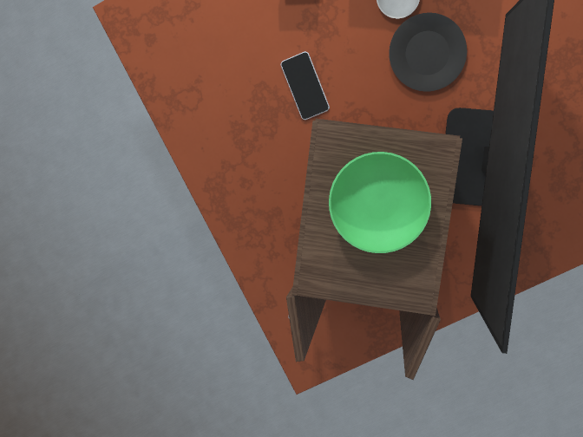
What depth would a depth sensor at the camera report for the bowl at (380, 202)? Give it in meters. Reply in plain English.
Approximately 0.97m.
Checking: how far is the plate at (428, 52) from my camera right now? Give it in meters. Reply in plain English.
Depth: 1.42m.
What's the z-distance of the monitor at (503, 161) from the camera? Give it in meters. Reply in plain English.
Somewhere near 1.13m.
How far into the scene is the phone at (304, 86), counting from the camera? Give it in meters. Reply in plain English.
1.46m or so.
